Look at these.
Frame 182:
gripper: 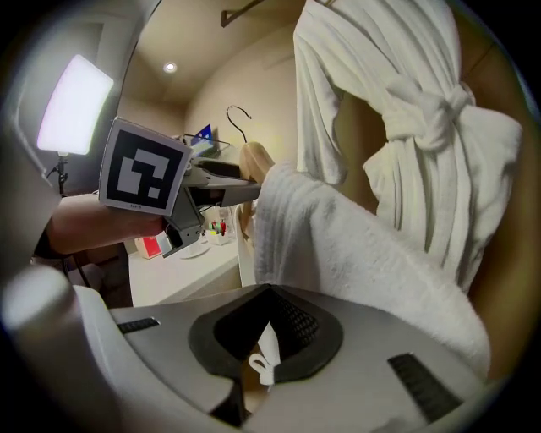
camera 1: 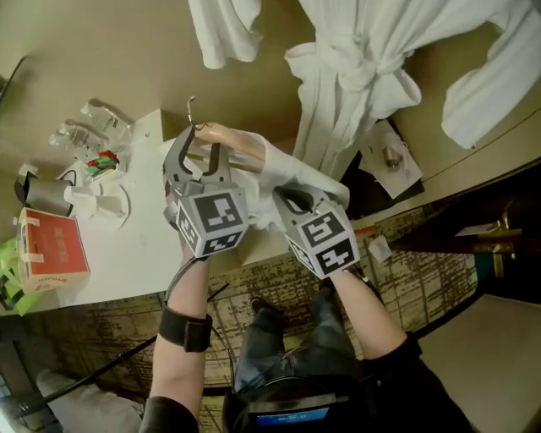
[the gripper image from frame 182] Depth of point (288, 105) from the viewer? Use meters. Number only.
0.419
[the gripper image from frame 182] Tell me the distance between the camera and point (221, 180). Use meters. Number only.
0.148
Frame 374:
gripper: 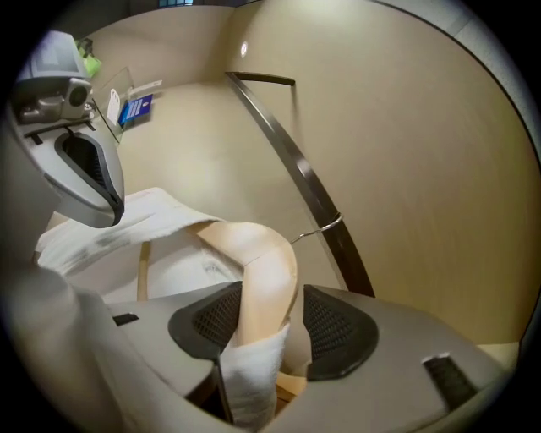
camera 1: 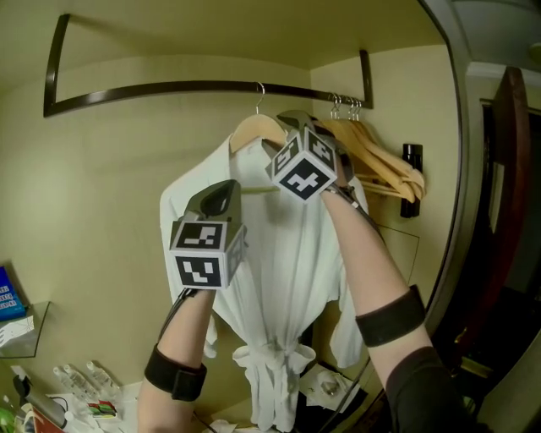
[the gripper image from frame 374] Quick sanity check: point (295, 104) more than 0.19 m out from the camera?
Yep.
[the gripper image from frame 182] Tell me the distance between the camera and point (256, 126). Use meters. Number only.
0.517
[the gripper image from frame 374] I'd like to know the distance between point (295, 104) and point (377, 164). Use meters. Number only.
0.297
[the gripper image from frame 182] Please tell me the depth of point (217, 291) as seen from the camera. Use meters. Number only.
0.340
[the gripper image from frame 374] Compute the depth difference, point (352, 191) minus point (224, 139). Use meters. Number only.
-0.181
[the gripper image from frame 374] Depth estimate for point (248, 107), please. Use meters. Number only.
0.542
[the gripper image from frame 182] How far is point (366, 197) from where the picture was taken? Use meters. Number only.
0.368
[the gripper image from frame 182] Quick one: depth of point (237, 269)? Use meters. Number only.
0.419
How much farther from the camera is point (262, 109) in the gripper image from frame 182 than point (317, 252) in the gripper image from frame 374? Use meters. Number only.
0.084
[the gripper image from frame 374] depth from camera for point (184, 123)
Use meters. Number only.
0.435
